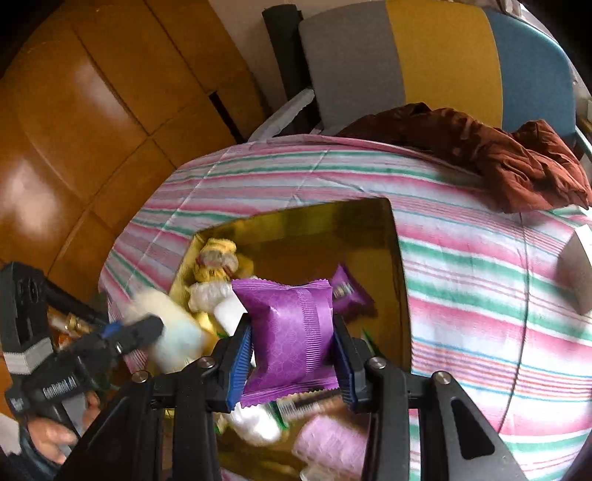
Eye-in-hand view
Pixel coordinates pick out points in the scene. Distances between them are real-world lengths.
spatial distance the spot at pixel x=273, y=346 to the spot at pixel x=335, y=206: 7 inches.
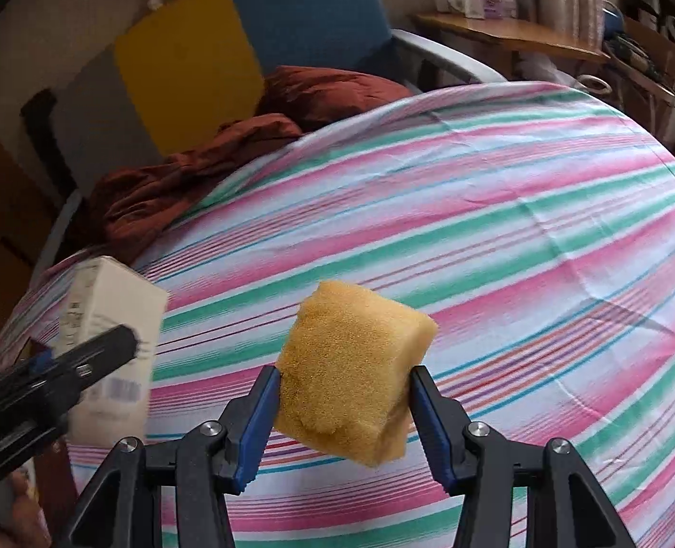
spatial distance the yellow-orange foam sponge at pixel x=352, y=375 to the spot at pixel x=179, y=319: 7 inches.
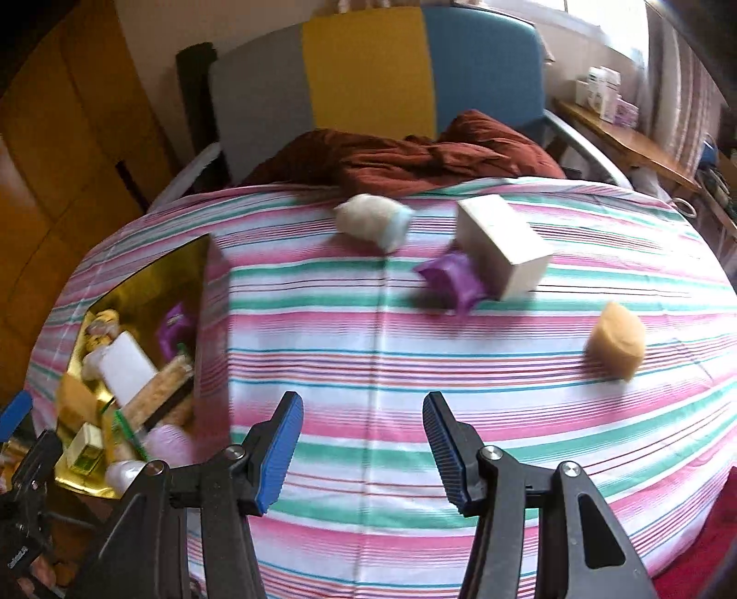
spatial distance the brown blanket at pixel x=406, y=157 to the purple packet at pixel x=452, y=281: 8 inches.
